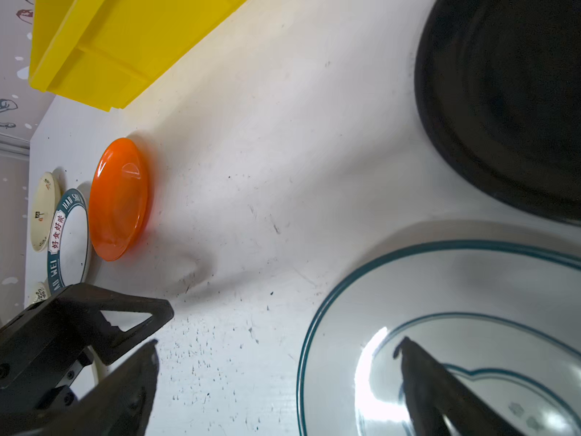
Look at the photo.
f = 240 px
**Question:** Assess if the surface at (196, 113) is at a larger distance from the camera than the surface at (302, 315). Yes or no?
**Answer:** yes

**Question:** Find the distance between the surface at (486, 193) and the camera.
**Answer:** approximately 12.0 cm

**Question:** I'd like to know which is nearer the camera: the surface at (316, 296) or the surface at (552, 366).
**Answer:** the surface at (552, 366)

